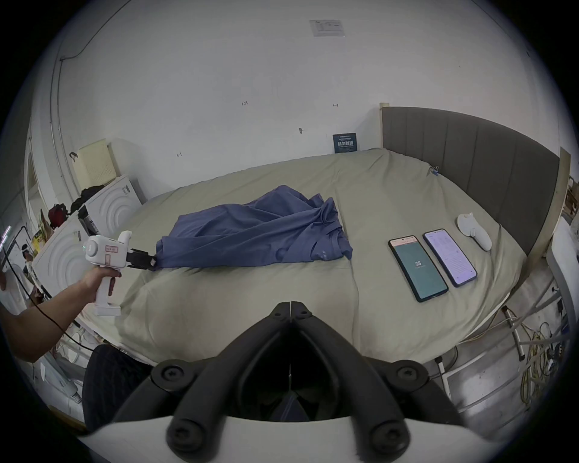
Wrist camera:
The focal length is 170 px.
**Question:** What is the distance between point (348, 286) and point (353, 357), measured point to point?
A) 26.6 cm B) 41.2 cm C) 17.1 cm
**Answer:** A)

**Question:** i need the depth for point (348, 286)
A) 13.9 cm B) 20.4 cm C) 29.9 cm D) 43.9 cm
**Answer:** C)

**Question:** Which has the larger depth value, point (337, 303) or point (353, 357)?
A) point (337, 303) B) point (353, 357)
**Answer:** A)

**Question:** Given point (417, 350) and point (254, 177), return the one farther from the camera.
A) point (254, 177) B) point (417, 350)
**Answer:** A)

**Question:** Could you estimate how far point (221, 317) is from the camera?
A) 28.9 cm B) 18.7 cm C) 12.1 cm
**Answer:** A)

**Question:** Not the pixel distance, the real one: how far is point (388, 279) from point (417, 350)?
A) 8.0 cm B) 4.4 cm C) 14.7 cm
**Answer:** C)

